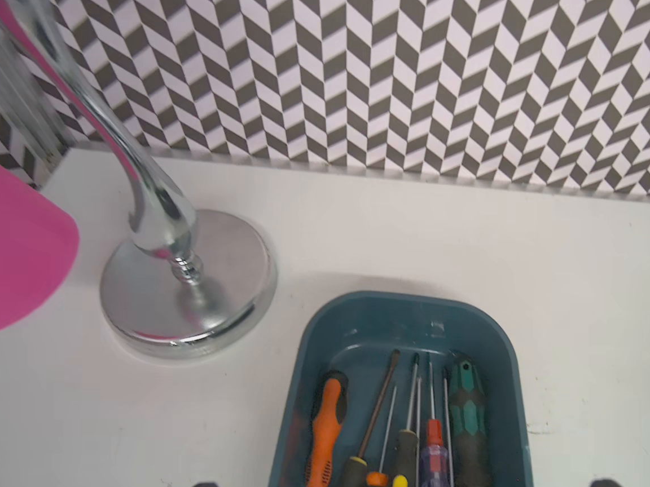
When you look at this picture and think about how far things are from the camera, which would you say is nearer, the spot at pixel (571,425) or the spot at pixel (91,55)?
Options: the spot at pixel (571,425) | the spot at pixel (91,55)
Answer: the spot at pixel (571,425)
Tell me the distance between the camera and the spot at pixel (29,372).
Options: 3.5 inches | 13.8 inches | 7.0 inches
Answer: 13.8 inches
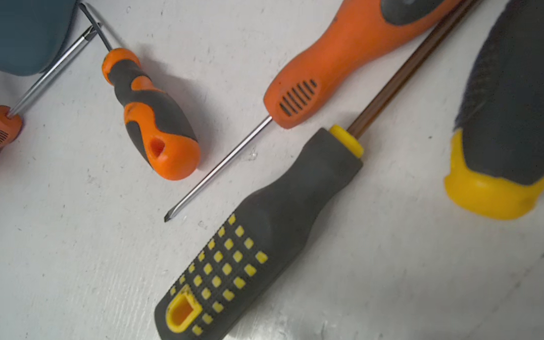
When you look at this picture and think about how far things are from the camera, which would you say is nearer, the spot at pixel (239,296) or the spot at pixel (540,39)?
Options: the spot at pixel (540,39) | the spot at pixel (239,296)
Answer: the spot at pixel (540,39)
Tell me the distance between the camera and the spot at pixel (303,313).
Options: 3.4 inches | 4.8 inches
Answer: 4.8 inches
